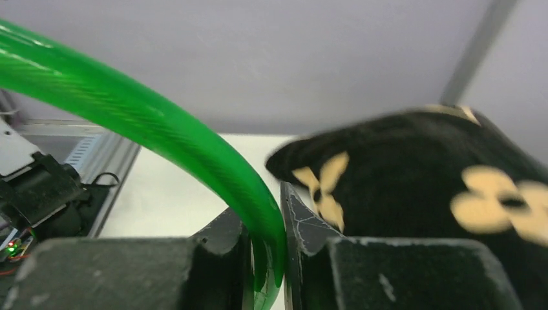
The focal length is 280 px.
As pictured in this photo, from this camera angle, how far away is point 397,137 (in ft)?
1.321

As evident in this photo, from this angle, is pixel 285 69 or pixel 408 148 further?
pixel 285 69

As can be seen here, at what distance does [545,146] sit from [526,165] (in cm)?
19.3

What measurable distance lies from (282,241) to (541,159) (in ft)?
1.934

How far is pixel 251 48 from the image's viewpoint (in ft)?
1.899

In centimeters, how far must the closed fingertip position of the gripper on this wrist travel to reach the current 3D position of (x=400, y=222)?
25.3

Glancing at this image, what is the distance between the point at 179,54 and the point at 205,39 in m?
0.066

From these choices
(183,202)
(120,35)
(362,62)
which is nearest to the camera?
(183,202)

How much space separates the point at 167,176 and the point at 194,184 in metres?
0.061

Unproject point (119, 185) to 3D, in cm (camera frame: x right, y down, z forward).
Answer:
(-29.3, 5.7, 53.1)

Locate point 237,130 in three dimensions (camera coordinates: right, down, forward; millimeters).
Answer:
(-90, -65, 719)

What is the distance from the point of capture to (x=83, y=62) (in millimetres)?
52

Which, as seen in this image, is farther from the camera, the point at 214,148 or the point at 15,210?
the point at 15,210

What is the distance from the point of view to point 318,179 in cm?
48.5

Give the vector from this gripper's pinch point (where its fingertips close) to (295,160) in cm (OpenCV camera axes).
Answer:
(4.4, -0.8, 37.6)

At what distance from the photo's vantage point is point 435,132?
1.279ft

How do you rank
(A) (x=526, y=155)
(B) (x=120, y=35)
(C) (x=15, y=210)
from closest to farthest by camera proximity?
1. (C) (x=15, y=210)
2. (A) (x=526, y=155)
3. (B) (x=120, y=35)

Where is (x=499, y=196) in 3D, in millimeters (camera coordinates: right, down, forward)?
(244, 44, 297)

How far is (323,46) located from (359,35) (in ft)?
0.248

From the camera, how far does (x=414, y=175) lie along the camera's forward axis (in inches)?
13.85

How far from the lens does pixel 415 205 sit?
0.332 meters

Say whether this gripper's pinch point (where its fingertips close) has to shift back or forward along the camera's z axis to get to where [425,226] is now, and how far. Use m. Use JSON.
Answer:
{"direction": "forward", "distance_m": 0.164}

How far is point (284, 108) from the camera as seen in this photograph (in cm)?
68.1

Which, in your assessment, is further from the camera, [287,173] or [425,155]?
[287,173]

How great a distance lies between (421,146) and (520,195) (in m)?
0.116

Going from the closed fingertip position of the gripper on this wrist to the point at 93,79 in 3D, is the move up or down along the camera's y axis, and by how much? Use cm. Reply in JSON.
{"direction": "up", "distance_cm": 3.1}

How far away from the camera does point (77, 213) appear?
0.437 meters
